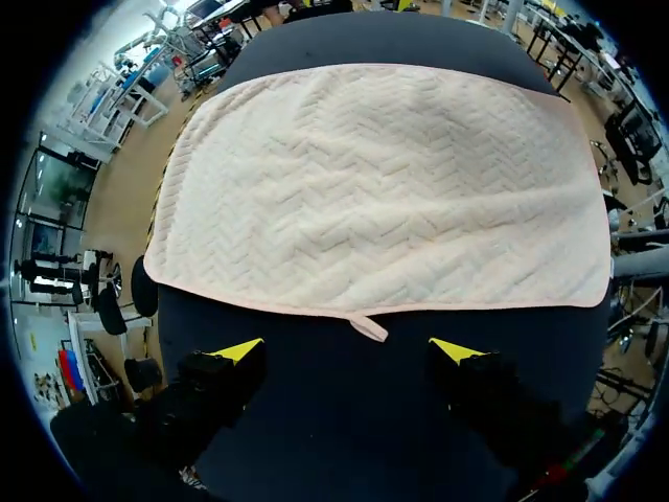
Prompt: How far apart are pixel <359, 319> and pixel <306, 296> in real space, point to point?
Response: 5.0 cm

Prompt: Estimate how far from the lens pixel <306, 296> is.
Response: 19.3 cm

Prompt: Which of these two is further from the camera: pixel <401, 183>, pixel <223, 101>?
Response: pixel <223, 101>

Prompt: What is the true 3D distance from pixel <401, 183> to pixel <332, 252>?
Response: 9.2 cm

